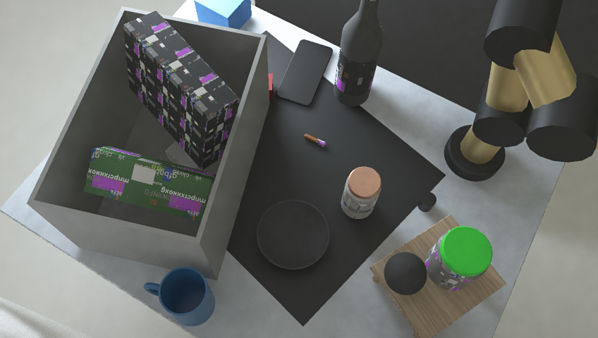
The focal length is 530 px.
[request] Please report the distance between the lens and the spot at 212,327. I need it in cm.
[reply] It's roughly 91.6 cm from the lens.
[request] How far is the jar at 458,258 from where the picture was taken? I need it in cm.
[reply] 80.0 cm, roughly.
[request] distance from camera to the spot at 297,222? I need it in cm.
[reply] Maybe 99.7 cm.
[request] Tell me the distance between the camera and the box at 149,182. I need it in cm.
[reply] Somewhere near 85.0 cm.
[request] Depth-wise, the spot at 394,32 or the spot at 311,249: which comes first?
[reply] The spot at 311,249 is in front.
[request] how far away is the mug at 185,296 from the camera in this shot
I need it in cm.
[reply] It's roughly 93.3 cm from the lens.
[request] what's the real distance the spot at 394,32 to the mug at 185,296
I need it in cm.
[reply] That's roughly 84.5 cm.
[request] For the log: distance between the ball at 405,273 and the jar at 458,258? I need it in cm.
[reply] They're about 8.3 cm apart.
